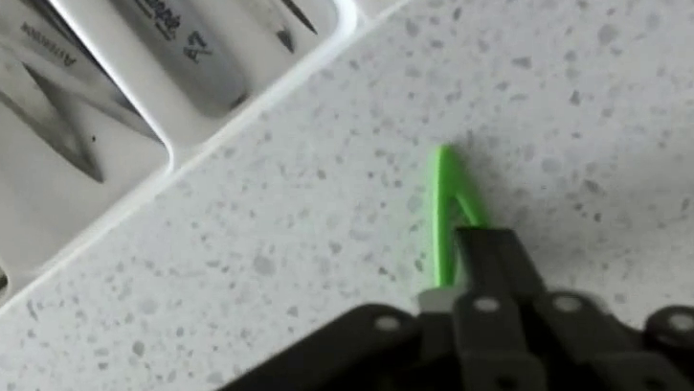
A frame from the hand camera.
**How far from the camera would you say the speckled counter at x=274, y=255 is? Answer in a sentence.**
The camera's distance to the speckled counter at x=274, y=255 comes out to 0.179 m.

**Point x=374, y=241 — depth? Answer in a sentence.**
Point x=374, y=241 is at a depth of 0.177 m.

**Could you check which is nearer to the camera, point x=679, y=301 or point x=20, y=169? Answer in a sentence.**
Looking at point x=679, y=301 and point x=20, y=169, what sits nearer the lens is point x=679, y=301.

